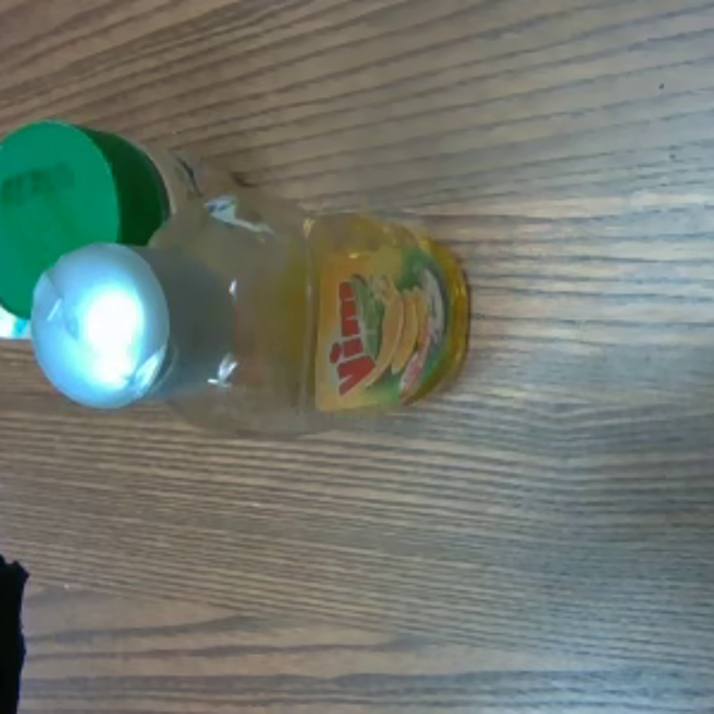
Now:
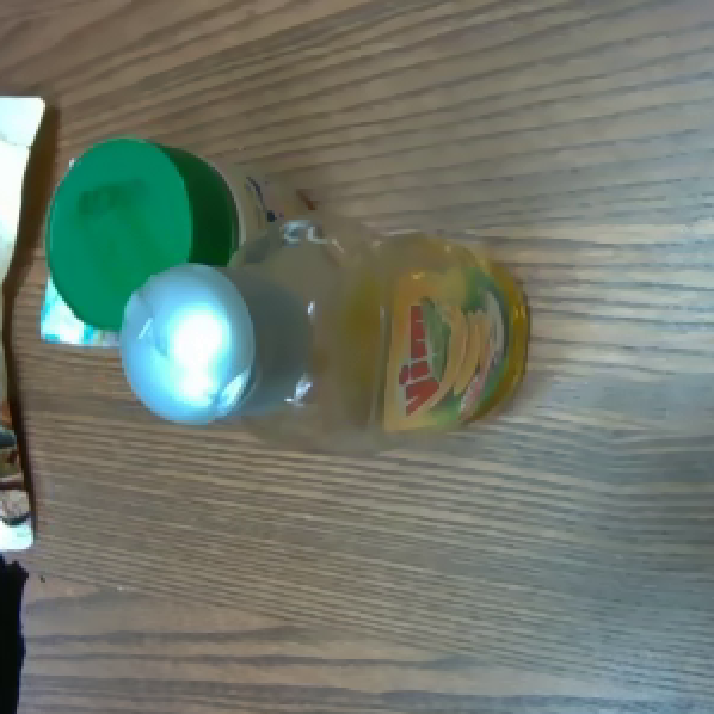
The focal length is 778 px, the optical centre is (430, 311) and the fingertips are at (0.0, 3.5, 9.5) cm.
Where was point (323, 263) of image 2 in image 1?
[245, 241]
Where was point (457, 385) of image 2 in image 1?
[395, 363]
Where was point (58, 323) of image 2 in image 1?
out of view
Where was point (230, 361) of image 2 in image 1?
[144, 342]
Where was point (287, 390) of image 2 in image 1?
[209, 370]
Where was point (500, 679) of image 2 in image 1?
[452, 657]
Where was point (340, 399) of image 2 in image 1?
[268, 380]
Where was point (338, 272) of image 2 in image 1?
[261, 249]
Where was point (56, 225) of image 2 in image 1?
out of view
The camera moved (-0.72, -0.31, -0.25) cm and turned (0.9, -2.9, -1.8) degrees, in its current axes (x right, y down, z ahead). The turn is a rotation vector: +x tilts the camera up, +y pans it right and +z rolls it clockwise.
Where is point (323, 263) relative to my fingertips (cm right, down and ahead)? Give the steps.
Match in image 1: (245, 241)
Lens distortion: small
With the camera's turn undone = (245, 241) rotated by (-0.9, 2.9, 1.8) degrees = (288, 249)
Shift in x = 288 - 323 = -35 px
Pixels from centre = 288 - 430 = -142 px
Depth = (focal length · move right - pixels from centre · move ahead) / shift = (778 · (-0.72) - (-142) · (-0.25)) / (-35) = (-560.16 - 35.5) / (-35) = -595.66 / (-35) = 17.0 cm
Right of the camera = (x - centre x) · depth / focal length = (323 - 430) · 17.0 / 778 = -2.3 cm
Down from the camera = (y - centre y) · depth / focal length = (263 - 311) · 17.0 / 778 = -1.0 cm
Offset = (right, down, depth) - fingertips = (-2.3, -1.0, 17.0) - (0.0, 3.5, 9.5) = (-2.3, -4.5, 7.5) cm
Between the fingers? no
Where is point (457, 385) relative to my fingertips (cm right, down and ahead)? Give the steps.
Match in image 1: (395, 363)
Lens distortion: small
With the camera's turn undone = (395, 363) rotated by (-0.9, 2.9, 1.8) degrees = (433, 375)
Shift in x = 433 - 457 = -24 px
Pixels from centre = 433 - 430 = 3 px
Depth = (focal length · move right - pixels from centre · move ahead) / shift = (778 · (-0.72) - 3 · (-0.25)) / (-24) = (-560.16 - (-0.75)) / (-24) = -559.41 / (-24) = 23.3 cm
Right of the camera = (x - centre x) · depth / focal length = (457 - 430) · 23.3 / 778 = 0.8 cm
Down from the camera = (y - centre y) · depth / focal length = (385 - 311) · 23.3 / 778 = 2.2 cm
Offset = (right, down, depth) - fingertips = (0.8, 2.2, 23.3) - (0.0, 3.5, 9.5) = (0.8, -1.3, 13.8) cm
Between the fingers? no
